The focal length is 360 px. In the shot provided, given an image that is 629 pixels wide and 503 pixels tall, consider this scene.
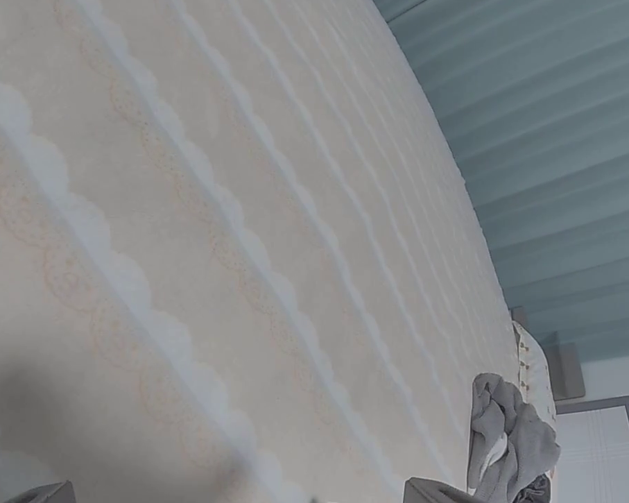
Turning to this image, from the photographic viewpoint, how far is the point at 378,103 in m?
0.533

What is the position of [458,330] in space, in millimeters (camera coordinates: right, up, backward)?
(220, -112, -526)

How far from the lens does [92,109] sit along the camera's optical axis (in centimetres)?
13.8

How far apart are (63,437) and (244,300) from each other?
0.107m

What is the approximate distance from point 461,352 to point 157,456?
1.619ft

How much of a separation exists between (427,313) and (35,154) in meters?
0.402

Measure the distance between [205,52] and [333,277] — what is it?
0.177 meters

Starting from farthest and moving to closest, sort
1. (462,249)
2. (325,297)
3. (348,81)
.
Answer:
(462,249) → (348,81) → (325,297)

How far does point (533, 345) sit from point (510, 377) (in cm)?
37.9

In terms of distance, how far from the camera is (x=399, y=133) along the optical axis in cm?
57.5

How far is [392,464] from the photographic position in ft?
0.849

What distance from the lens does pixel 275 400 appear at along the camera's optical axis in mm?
174

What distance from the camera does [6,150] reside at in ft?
0.332

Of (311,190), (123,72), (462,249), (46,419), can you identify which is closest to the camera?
(46,419)

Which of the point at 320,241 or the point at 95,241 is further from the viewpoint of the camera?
the point at 320,241

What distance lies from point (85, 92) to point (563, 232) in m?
1.645

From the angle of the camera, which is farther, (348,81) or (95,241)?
(348,81)

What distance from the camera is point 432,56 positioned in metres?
1.280

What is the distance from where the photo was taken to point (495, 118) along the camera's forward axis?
1291mm

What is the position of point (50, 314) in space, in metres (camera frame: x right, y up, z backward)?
(-0.088, -0.019, -0.099)

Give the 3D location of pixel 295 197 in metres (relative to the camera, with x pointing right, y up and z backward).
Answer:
(-0.013, 0.037, -0.248)

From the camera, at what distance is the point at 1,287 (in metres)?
0.087

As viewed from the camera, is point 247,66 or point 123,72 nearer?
point 123,72
